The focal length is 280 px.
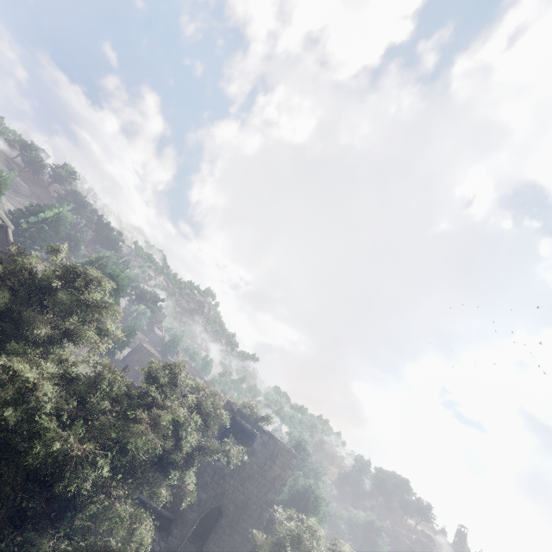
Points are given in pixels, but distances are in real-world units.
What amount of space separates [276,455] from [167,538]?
8808 millimetres

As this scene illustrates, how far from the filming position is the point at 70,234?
5319 cm

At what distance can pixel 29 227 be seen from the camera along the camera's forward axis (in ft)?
124

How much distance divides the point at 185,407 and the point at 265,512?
542 inches

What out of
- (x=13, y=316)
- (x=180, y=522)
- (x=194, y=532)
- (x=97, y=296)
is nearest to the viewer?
(x=13, y=316)

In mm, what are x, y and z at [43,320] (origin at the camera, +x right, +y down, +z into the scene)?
(-11021, 2106, 13086)

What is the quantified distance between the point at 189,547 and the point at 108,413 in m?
19.7

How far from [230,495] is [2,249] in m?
29.1

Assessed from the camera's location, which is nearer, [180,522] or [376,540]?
[180,522]

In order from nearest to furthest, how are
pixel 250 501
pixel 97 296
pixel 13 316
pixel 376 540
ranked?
1. pixel 13 316
2. pixel 97 296
3. pixel 250 501
4. pixel 376 540

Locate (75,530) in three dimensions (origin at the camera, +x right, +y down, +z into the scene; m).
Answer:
(-6.00, 7.60, 8.26)

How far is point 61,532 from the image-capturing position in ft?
25.8

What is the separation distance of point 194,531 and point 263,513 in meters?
7.55

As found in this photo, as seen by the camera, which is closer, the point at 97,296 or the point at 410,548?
the point at 97,296

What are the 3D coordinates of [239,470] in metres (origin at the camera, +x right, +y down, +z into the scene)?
(-2.80, 14.83, 21.05)

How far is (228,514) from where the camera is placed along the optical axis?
2017 centimetres

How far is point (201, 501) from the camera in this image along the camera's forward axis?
19516mm

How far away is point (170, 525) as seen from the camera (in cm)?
1922

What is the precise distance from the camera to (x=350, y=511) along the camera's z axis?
248 feet

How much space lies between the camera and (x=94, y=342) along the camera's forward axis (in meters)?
14.8

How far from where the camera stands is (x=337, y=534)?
71.8 metres

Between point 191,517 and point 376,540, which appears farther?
point 376,540

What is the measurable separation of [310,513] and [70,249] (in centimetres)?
5859
